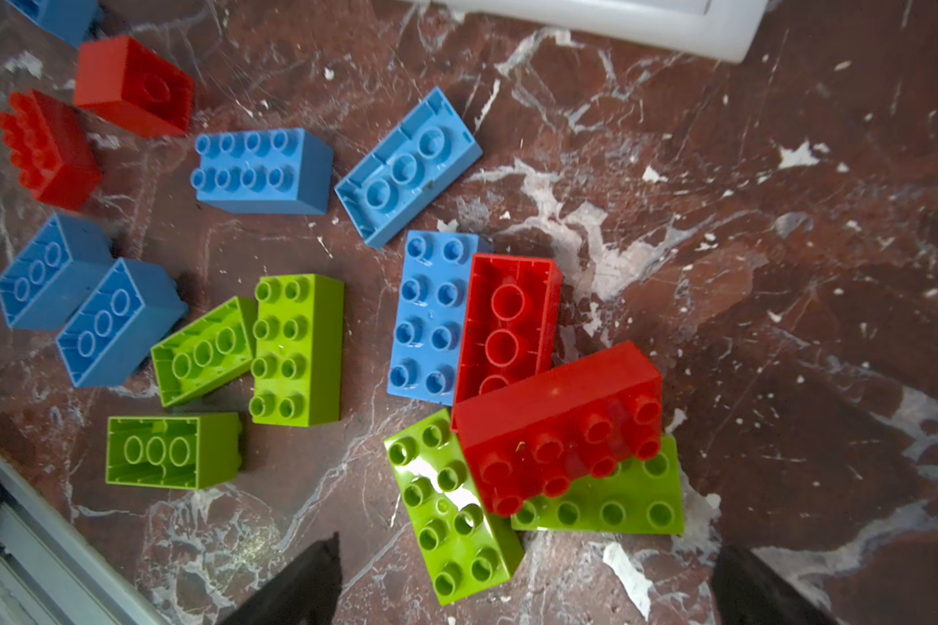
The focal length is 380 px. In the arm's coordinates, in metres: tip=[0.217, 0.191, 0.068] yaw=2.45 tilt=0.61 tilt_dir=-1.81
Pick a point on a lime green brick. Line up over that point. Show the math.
Lime green brick: at (469, 542)
Going straight down, the gripper lands at: (556, 497)
Offset right in the picture: about -0.032 m
Offset up in the picture: about -0.016 m
Picture right, in the arm's axes = (cos(yaw), sin(yaw)) = (cos(2.45), sin(2.45)) = (-0.770, 0.638)
Picture up, in the arm's axes = (-sin(yaw), cos(yaw)) = (-0.638, -0.770)
Move = offset right * picture right + offset up * picture up = -0.032 * (-0.770, 0.638) + (-0.016) * (-0.638, -0.770) = (0.035, -0.008) m
Target = tip + move = (0.217, 0.191) + (0.035, -0.008) = (0.252, 0.183) m
Distance to move = sqrt(0.035^2 + (-0.008)^2) = 0.036 m
Lined up to begin with (within 0.02 m)? 0.036 >= 0.02, so no
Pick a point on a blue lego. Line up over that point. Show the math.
Blue lego: at (129, 314)
Going straight down, the gripper lands at: (556, 497)
Offset right in the picture: about -0.224 m
Offset up in the picture: about 0.073 m
Picture right, in the arm's axes = (cos(yaw), sin(yaw)) = (cos(2.45), sin(2.45)) = (-0.770, 0.638)
Picture up, in the arm's axes = (-sin(yaw), cos(yaw)) = (-0.638, -0.770)
Move = offset right * picture right + offset up * picture up = -0.224 * (-0.770, 0.638) + 0.073 * (-0.638, -0.770) = (0.126, -0.199) m
Target = tip + move = (0.217, 0.191) + (0.126, -0.199) = (0.343, -0.008) m
Distance to move = sqrt(0.126^2 + (-0.199)^2) = 0.236 m
Lined up to begin with (within 0.02 m)? 0.236 >= 0.02, so no
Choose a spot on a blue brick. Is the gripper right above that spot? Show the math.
Blue brick: at (428, 151)
Going straight down, the gripper lands at: (556, 497)
Offset right in the picture: about -0.057 m
Offset up in the picture: about 0.137 m
Picture right, in the arm's axes = (cos(yaw), sin(yaw)) = (cos(2.45), sin(2.45)) = (-0.770, 0.638)
Picture up, in the arm's axes = (-sin(yaw), cos(yaw)) = (-0.638, -0.770)
Move = offset right * picture right + offset up * picture up = -0.057 * (-0.770, 0.638) + 0.137 * (-0.638, -0.770) = (-0.044, -0.142) m
Target = tip + move = (0.217, 0.191) + (-0.044, -0.142) = (0.173, 0.049) m
Distance to move = sqrt((-0.044)^2 + (-0.142)^2) = 0.149 m
Lined up (within 0.02 m)? 0.149 >= 0.02, so no
